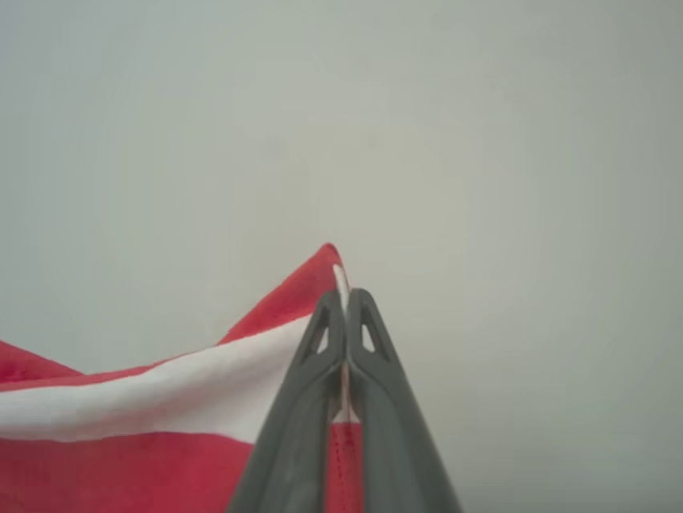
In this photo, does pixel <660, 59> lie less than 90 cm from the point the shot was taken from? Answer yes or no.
yes
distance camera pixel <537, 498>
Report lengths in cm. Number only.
44.3
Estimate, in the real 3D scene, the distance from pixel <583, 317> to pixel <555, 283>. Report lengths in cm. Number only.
4.9
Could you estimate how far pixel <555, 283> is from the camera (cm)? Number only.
40.2
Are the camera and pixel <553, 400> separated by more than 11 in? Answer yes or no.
yes
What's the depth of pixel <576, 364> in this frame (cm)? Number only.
41.1
